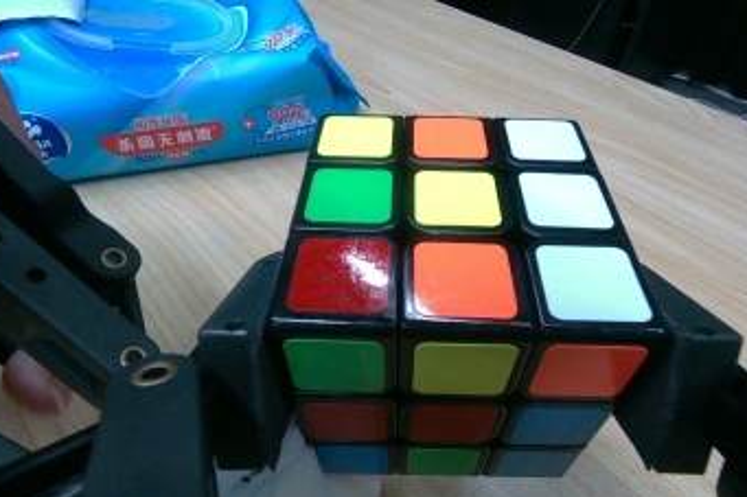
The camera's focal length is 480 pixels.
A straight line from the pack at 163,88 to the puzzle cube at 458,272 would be 22.4 cm long.
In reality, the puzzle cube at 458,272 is 5.9 cm wide.
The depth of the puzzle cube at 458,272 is 7.7 cm.
